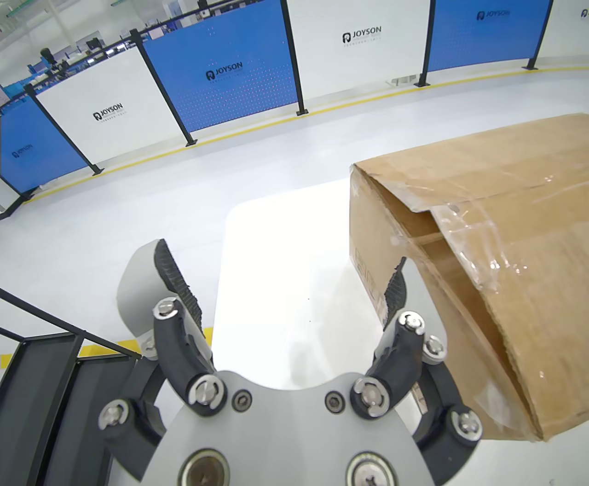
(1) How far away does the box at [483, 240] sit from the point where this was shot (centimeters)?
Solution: 14.6 centimetres
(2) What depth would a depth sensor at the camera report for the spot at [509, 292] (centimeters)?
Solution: 12.2 centimetres
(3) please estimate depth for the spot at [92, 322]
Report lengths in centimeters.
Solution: 126.8 centimetres
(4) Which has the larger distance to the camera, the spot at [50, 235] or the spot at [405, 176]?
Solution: The spot at [50, 235]
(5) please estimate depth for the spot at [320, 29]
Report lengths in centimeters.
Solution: 207.3 centimetres
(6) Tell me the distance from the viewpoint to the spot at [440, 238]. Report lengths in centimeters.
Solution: 15.7 centimetres
